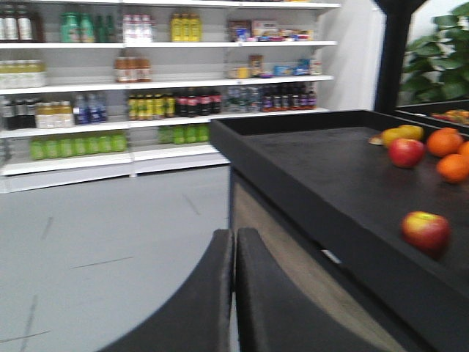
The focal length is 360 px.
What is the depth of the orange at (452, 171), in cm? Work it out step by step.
Real span ≈ 7.5 cm
Endpoints: (452, 154), (452, 182)
Span in pixels = 182 - 154 = 28 px
Distance = focal length * real span / span in pixels = 360 * 7.5 / 28 = 96.4 cm
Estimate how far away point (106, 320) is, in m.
1.420
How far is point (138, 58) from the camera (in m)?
2.913
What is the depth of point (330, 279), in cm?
82.3
